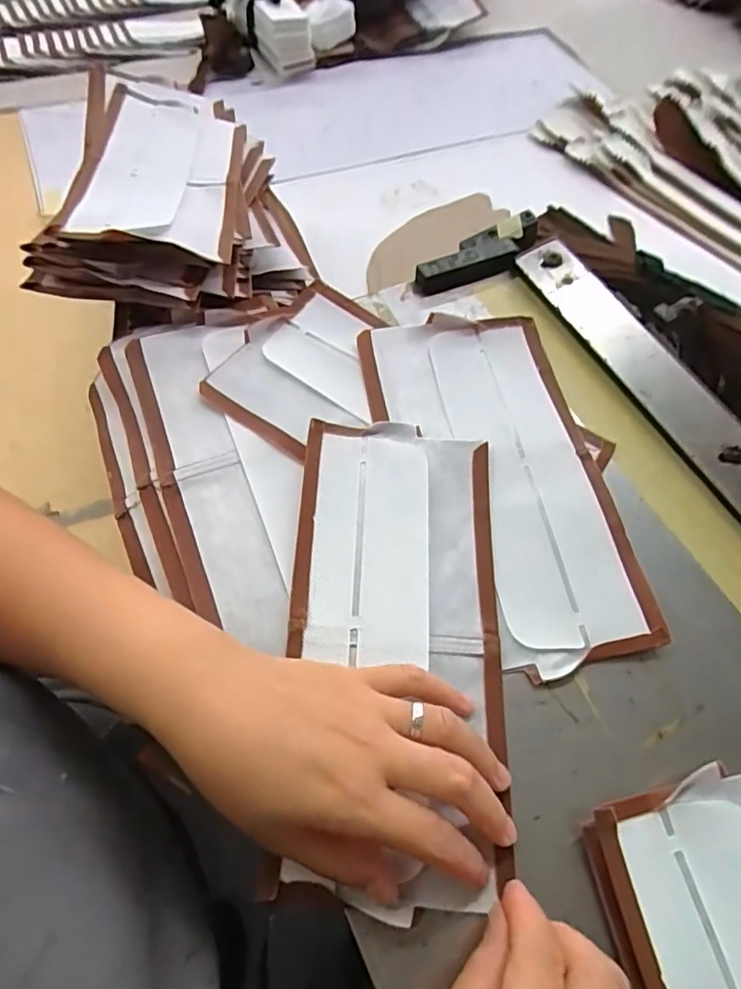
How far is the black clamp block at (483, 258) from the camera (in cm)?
40.6
